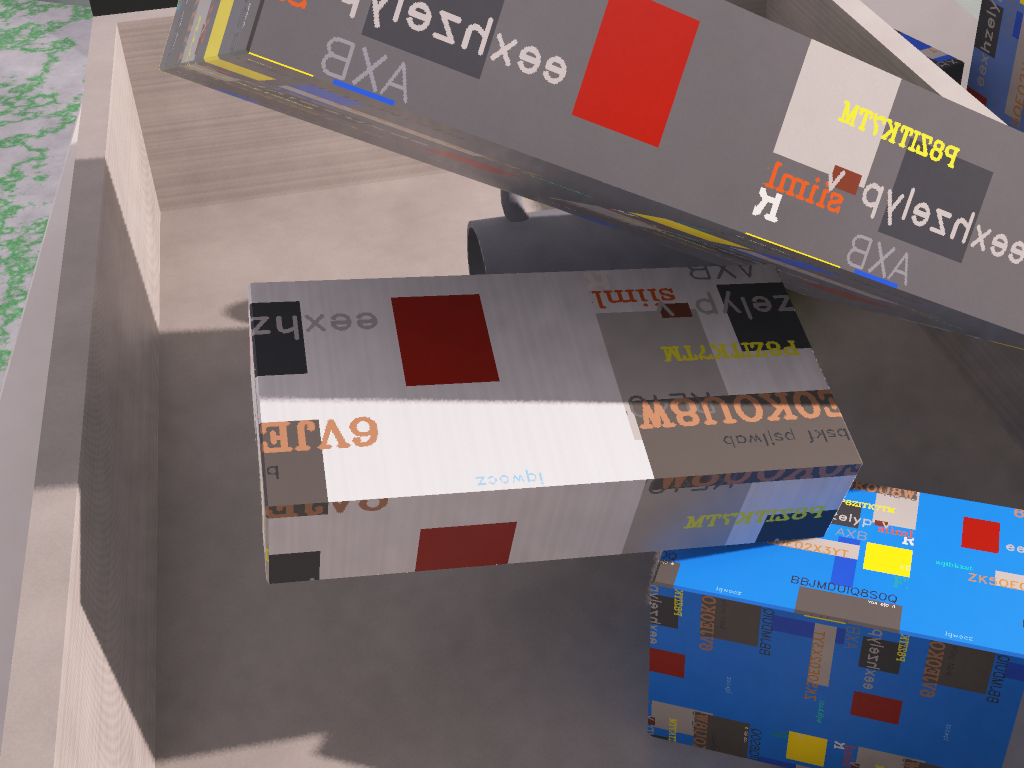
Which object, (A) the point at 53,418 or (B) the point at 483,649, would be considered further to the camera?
(B) the point at 483,649

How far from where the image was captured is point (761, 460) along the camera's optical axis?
399 mm

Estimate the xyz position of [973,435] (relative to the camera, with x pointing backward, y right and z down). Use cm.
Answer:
(-58.9, 20.6, 2.3)

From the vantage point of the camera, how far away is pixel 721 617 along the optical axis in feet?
1.374

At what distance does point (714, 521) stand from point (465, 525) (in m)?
0.080

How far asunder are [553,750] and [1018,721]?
0.163m

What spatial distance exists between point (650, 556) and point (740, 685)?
0.355 ft

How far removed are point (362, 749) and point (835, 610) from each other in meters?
0.174

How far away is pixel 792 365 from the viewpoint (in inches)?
16.83

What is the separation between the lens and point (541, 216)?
0.625 metres

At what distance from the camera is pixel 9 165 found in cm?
296.8

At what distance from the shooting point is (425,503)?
0.377 meters

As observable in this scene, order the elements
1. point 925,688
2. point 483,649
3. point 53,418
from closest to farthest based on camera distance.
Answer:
1. point 925,688
2. point 53,418
3. point 483,649

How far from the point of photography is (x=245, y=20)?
323mm

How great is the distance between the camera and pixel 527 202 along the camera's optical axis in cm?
77.7

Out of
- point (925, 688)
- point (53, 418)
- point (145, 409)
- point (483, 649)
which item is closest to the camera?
point (925, 688)

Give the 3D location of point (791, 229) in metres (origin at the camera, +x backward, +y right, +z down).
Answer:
(-0.369, 0.078, -0.043)

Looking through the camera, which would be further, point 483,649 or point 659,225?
point 483,649

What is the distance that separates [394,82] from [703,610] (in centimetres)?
19.6

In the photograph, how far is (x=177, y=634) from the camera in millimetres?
514

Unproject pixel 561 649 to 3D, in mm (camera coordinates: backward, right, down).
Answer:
(-499, 19, 100)

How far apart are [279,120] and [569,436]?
0.438m

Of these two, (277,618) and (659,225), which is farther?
(277,618)
